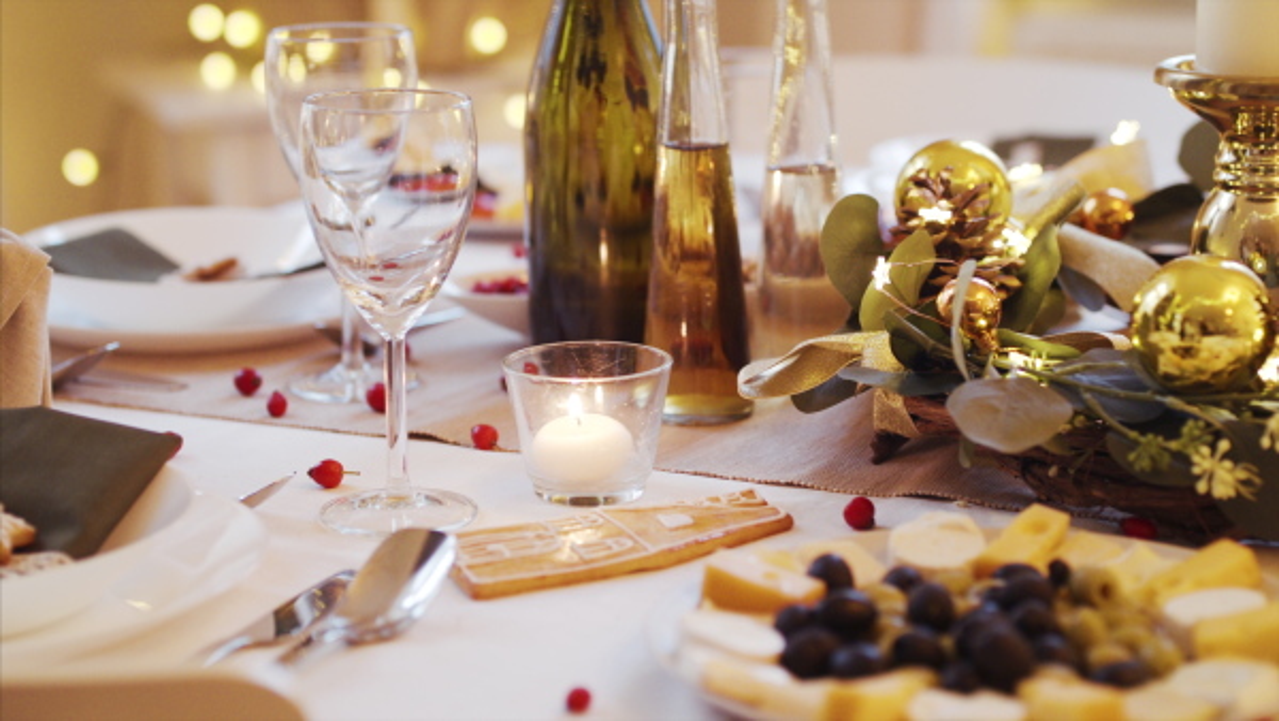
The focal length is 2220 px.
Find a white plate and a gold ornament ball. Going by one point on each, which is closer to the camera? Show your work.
White plate: at (190, 299), depth ≈ 119.7 cm
Gold ornament ball: at (1203, 325), depth ≈ 88.5 cm
Comparison: 88.5 < 119.7
Answer: gold ornament ball
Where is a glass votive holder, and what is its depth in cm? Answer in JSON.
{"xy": [589, 417], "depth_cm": 94.9}
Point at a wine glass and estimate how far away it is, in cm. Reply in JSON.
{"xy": [391, 252], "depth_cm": 90.9}
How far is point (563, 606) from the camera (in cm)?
83.9
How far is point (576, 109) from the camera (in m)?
1.156
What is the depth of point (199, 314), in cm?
120.2
